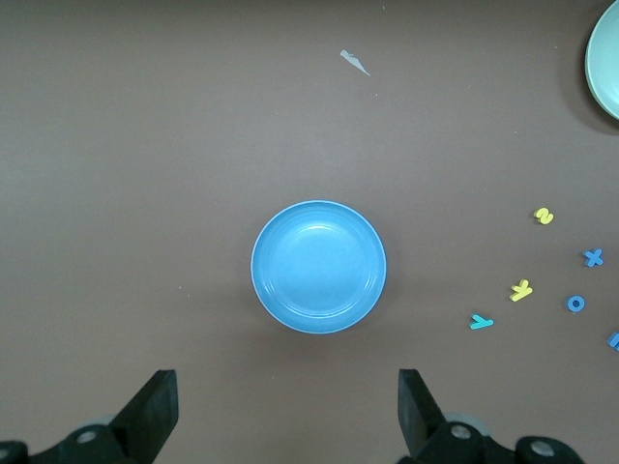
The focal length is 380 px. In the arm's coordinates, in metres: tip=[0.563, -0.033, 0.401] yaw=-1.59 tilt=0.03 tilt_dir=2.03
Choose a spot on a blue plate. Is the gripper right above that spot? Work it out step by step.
Blue plate: at (319, 263)
Spot straight below the gripper: (313, 250)
Gap right in the image ~ 0.009 m
Gap up in the image ~ -0.020 m
Image right, in the arm's axes = (cos(yaw), sin(yaw)) = (cos(-1.59), sin(-1.59)) = (-0.019, -1.000)
Image up, in the arm's axes = (-sin(yaw), cos(yaw)) = (1.000, -0.019)
Move = gap right * image right + gap up * image up = 0.009 * (-0.019, -1.000) + (-0.020) * (1.000, -0.019) = (-0.020, -0.009) m
New position = tip + move = (0.563, -0.033) + (-0.020, -0.009) = (0.543, -0.042) m
Distance to move = sqrt((-0.020)**2 + (-0.009)**2) = 0.022 m
Lined up (within 0.02 m)? 0.022 >= 0.02, so no
